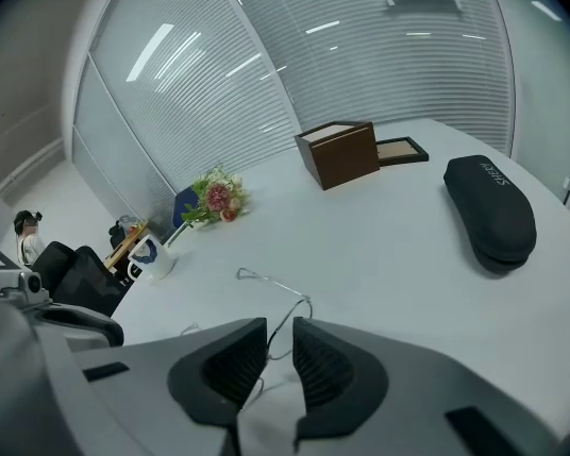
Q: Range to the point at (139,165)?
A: 1079 millimeters
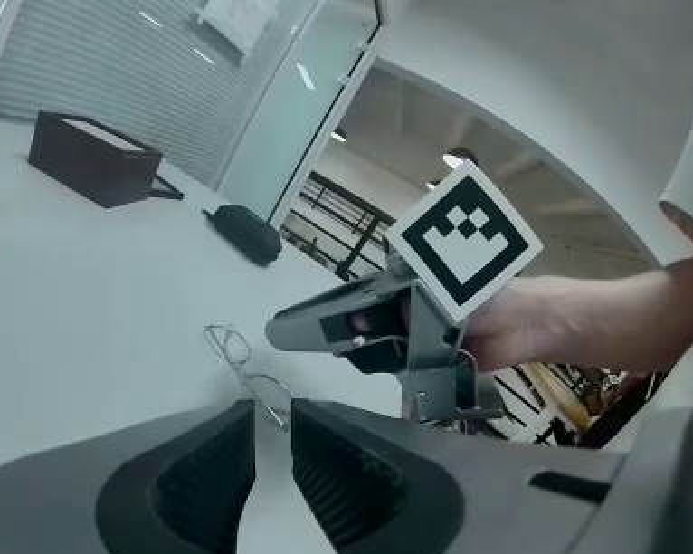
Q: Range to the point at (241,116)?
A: 1130 millimeters
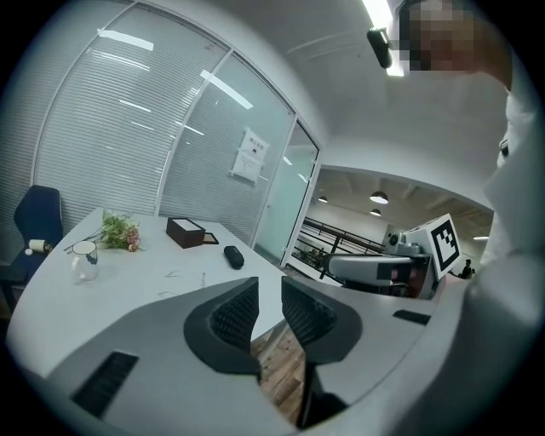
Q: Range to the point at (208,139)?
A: 902 millimeters
